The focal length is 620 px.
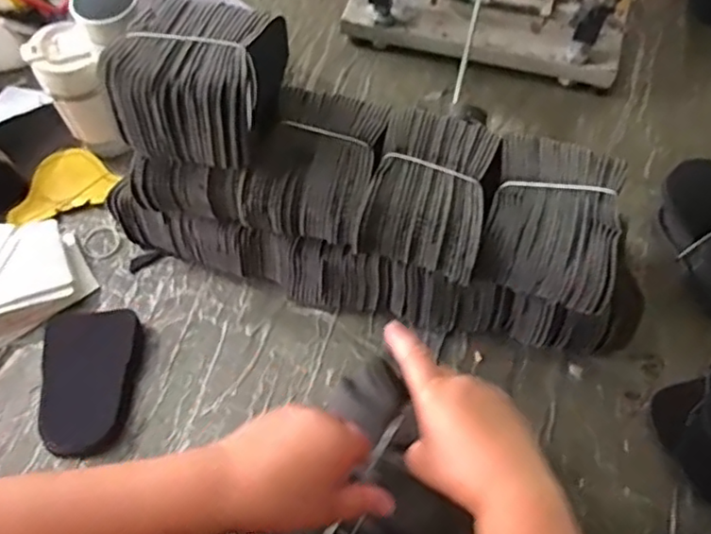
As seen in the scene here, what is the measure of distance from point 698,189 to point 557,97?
23.5 centimetres

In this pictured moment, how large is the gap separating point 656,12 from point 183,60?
0.706 meters

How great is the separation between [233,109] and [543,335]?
1.226 ft

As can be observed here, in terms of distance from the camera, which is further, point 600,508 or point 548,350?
point 548,350

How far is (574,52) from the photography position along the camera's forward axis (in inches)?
30.30

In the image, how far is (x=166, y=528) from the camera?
0.386 metres

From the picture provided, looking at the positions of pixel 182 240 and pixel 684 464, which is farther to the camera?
pixel 182 240

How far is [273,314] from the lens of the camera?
69.0 centimetres

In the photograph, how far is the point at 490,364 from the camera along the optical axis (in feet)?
2.158

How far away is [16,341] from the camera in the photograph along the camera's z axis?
26.55 inches

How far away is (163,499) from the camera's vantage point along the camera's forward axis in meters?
0.384

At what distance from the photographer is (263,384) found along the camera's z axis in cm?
65.3

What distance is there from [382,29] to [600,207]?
0.430 meters

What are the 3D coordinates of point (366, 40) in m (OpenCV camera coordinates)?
(0.016, -0.311, 0.846)

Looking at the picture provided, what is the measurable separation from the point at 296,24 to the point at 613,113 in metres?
0.453

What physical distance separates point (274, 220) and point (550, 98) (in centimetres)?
44.1

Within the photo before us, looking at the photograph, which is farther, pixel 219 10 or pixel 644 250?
pixel 644 250

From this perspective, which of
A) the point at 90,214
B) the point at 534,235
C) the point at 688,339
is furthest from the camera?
the point at 90,214

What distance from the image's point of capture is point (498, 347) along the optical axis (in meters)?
0.663

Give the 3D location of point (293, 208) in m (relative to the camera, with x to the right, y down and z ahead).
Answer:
(-0.056, -0.054, 0.567)

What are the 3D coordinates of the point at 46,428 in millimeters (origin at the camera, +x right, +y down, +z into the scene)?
(-306, 160, 630)

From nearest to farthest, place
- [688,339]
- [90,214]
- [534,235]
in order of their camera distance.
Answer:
[534,235]
[688,339]
[90,214]

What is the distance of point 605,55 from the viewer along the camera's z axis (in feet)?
2.553
